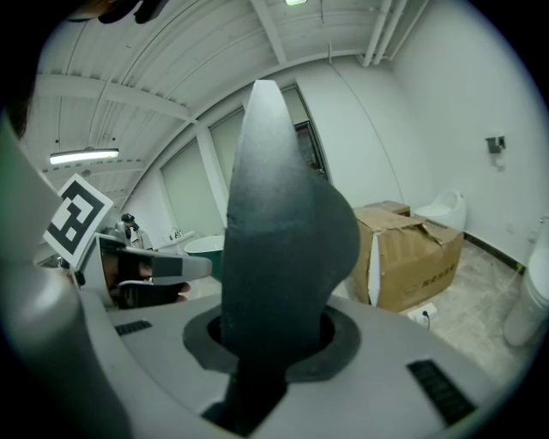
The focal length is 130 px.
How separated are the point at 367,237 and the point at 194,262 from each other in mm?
767

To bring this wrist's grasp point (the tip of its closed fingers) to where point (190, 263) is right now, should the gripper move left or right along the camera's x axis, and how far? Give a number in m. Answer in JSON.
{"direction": "left", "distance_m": 0.083}

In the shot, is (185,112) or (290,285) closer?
(290,285)

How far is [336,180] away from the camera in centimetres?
152.3

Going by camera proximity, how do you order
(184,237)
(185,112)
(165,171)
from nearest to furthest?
(185,112) → (184,237) → (165,171)

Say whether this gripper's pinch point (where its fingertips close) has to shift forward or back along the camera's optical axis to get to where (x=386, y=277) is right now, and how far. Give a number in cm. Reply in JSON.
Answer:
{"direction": "forward", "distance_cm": 44.7}

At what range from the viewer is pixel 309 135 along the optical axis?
5.617 feet

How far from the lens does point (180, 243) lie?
81.70 inches

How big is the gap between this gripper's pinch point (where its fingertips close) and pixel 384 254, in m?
0.74

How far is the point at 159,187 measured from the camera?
2.40 meters

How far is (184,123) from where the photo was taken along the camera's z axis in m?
1.64

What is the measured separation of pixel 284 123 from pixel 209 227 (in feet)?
8.84

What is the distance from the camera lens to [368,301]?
0.66 metres

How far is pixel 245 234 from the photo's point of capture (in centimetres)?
5.4

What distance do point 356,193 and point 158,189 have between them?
12.870ft

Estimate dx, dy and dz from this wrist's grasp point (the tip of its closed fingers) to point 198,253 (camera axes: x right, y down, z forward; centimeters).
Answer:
(-101.0, 37.6, 143.6)

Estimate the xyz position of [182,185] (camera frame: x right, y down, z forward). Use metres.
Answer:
(-1.994, -0.760, 2.375)

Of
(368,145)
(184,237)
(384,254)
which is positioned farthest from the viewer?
(184,237)

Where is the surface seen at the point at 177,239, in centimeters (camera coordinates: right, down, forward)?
(-178.4, 34.1, 203.5)

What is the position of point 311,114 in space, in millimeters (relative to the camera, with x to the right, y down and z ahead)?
(481, -1412, 1395)

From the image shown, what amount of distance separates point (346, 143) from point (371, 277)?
5.106ft

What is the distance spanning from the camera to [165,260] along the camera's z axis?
0.315ft

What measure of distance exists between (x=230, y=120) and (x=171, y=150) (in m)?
1.48

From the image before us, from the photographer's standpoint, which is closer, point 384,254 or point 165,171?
point 384,254

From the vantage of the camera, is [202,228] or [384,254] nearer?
[384,254]

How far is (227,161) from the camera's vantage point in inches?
79.47

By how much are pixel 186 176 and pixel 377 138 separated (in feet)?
10.89
